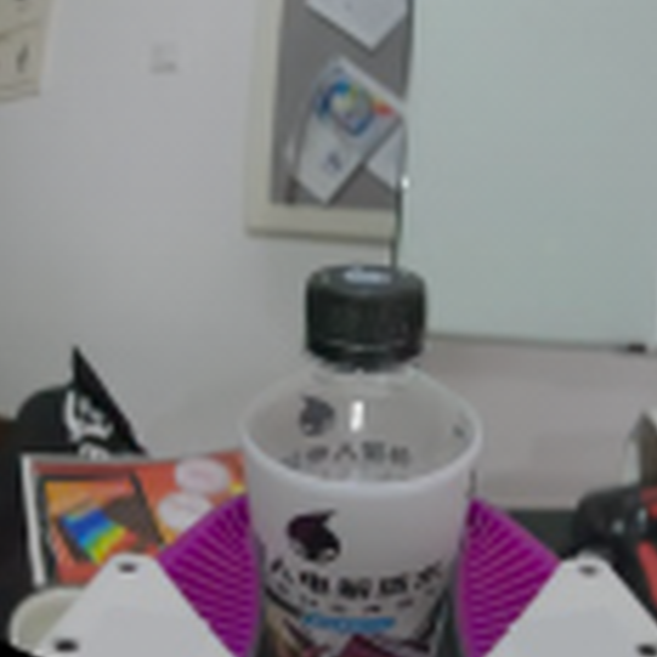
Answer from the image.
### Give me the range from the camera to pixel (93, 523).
Approximately 43 centimetres.

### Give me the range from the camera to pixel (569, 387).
Approximately 117 centimetres.

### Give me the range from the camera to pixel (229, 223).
Approximately 122 centimetres.

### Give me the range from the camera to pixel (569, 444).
Approximately 121 centimetres.

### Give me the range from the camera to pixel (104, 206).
Approximately 125 centimetres.

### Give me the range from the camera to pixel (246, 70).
Approximately 110 centimetres.

